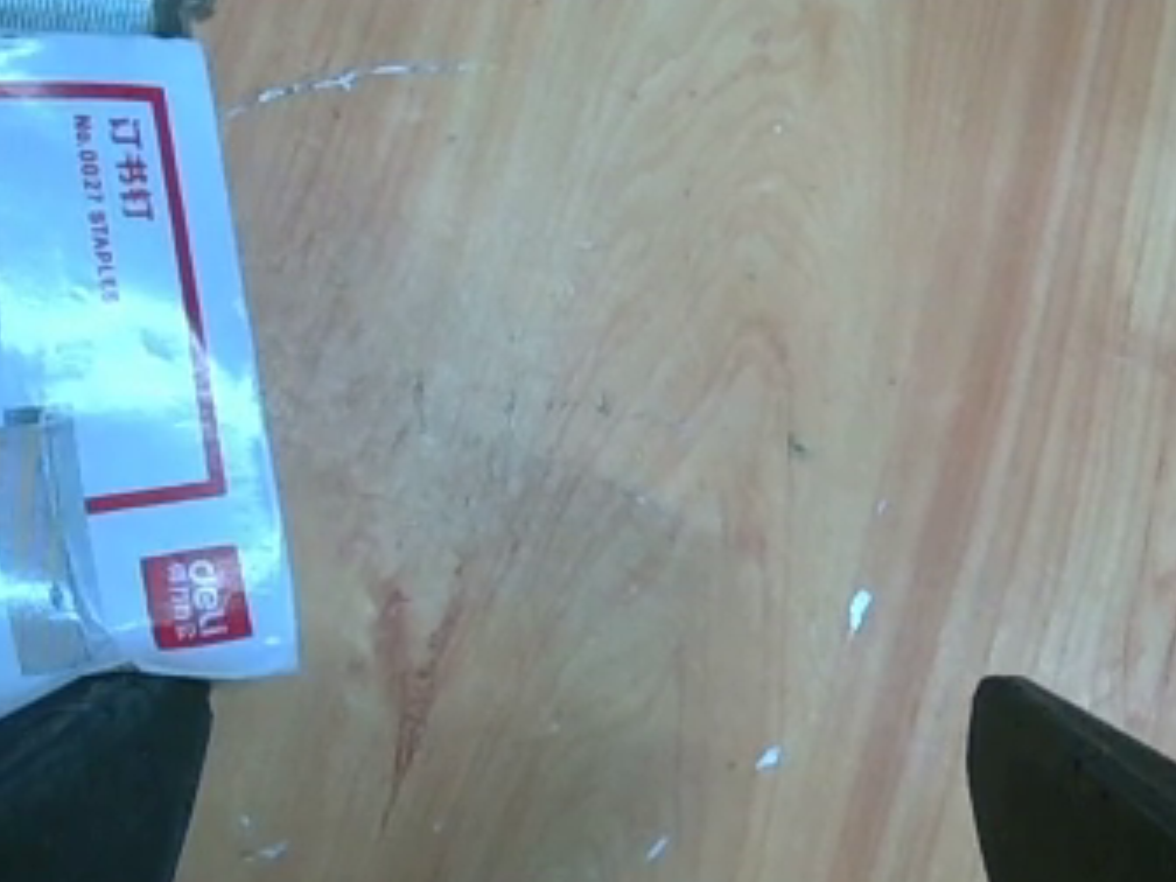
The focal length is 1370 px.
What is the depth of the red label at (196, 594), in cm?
14.0
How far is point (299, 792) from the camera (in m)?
0.159
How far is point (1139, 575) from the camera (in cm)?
23.0
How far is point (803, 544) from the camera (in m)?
0.196
